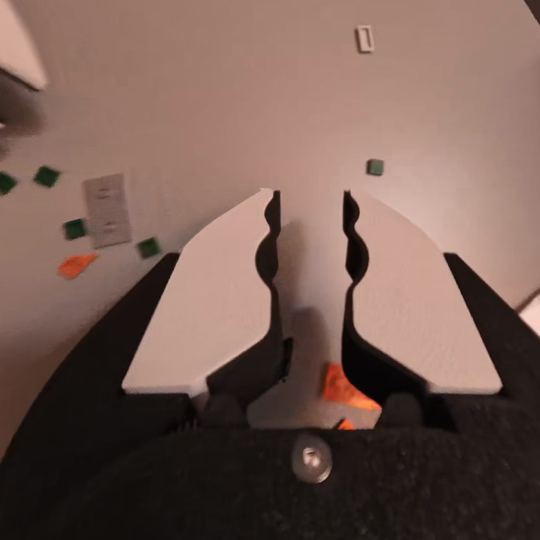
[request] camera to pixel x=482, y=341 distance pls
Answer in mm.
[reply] 69
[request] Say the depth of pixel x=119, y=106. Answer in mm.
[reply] 172
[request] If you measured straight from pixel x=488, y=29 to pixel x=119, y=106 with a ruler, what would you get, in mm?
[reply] 224
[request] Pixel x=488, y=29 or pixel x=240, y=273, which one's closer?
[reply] pixel x=240, y=273
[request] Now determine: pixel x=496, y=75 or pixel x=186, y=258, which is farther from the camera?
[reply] pixel x=496, y=75
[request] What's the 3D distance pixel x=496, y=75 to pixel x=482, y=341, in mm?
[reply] 200
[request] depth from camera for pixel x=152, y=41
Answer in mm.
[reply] 173
